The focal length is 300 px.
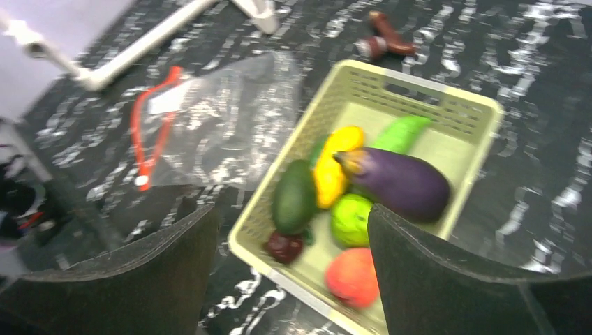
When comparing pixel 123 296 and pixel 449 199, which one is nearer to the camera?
pixel 123 296

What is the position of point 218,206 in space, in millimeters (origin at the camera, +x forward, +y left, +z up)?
(477, 122, -56)

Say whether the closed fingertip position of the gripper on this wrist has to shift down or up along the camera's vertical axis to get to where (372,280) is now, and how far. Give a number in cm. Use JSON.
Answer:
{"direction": "down", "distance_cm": 10.1}

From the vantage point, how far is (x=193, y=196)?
0.496m

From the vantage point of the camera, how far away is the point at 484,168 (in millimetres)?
393

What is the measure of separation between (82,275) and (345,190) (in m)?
0.357

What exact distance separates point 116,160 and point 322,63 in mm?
429

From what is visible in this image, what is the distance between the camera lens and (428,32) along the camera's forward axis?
0.500m

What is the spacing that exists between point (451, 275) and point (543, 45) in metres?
0.533

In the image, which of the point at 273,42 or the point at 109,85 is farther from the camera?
the point at 109,85

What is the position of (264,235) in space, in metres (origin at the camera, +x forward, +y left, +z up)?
(0.405, 0.042, -0.087)

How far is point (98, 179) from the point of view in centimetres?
57.1

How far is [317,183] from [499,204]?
8.94 inches

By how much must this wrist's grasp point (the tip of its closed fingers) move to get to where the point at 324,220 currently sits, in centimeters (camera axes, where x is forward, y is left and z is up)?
(26.7, -4.0, -5.0)

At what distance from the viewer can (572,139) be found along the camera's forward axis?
1.241ft

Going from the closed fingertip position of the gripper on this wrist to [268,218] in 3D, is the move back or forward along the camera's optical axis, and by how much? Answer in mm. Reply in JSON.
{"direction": "forward", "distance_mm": 249}

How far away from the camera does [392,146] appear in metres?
0.389

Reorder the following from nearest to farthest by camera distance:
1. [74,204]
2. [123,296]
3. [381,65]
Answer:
1. [123,296]
2. [381,65]
3. [74,204]

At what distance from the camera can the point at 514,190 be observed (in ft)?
1.225

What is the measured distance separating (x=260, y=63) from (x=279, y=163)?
7.23 inches

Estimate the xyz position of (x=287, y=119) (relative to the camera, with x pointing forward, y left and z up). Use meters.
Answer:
(0.479, 0.015, 0.080)

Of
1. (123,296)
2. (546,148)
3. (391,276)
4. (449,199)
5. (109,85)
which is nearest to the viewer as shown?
(123,296)

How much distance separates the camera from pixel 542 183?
1.207 ft

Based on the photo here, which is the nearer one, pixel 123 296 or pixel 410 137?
pixel 123 296

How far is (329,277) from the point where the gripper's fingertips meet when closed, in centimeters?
21.9

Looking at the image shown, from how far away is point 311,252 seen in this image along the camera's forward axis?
40.5cm

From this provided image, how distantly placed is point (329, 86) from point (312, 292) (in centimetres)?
26.2
